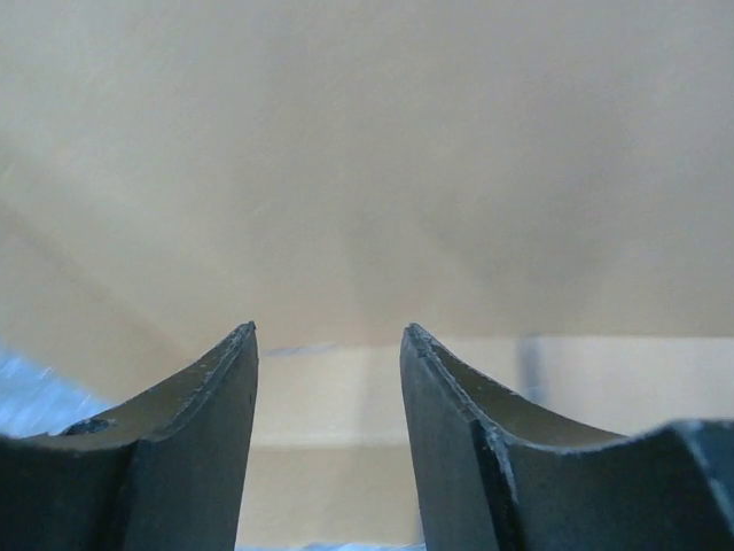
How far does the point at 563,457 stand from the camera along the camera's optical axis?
0.148 feet

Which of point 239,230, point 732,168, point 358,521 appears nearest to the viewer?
point 732,168

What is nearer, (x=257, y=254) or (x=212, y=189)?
(x=212, y=189)

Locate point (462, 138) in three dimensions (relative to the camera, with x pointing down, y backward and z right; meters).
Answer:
(-0.050, -0.183, 0.035)

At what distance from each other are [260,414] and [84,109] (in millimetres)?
213

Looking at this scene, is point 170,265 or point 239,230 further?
point 170,265

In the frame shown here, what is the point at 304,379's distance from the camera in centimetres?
32.9

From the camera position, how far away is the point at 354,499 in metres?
0.280

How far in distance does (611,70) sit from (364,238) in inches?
4.76

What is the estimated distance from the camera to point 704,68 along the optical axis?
0.497 feet

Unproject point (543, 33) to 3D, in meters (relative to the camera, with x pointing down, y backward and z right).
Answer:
(-0.071, -0.150, 0.052)

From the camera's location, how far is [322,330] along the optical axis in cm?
32.0

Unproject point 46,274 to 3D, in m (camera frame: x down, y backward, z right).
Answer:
(0.000, -0.278, -0.188)

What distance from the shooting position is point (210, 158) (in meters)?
0.206

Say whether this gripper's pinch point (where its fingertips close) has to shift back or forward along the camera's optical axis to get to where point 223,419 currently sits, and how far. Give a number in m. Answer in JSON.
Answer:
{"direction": "back", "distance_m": 0.052}

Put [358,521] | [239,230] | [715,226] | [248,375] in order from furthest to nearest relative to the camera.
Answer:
[358,521], [239,230], [715,226], [248,375]

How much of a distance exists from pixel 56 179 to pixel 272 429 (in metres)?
0.193

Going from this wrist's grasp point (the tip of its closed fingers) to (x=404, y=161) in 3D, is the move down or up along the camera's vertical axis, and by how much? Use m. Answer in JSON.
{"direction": "up", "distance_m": 0.062}

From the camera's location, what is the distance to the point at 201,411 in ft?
0.271

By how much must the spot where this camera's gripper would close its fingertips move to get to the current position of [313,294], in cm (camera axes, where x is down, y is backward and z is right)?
(-0.6, -13.5, -1.9)

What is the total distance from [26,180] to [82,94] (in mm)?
72

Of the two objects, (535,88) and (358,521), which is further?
(358,521)

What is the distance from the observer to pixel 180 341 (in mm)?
361

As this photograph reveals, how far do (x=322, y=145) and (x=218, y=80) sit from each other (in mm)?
45

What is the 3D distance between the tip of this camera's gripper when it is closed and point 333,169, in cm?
8.3

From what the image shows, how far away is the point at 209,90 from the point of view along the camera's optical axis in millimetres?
178

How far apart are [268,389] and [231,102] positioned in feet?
0.685
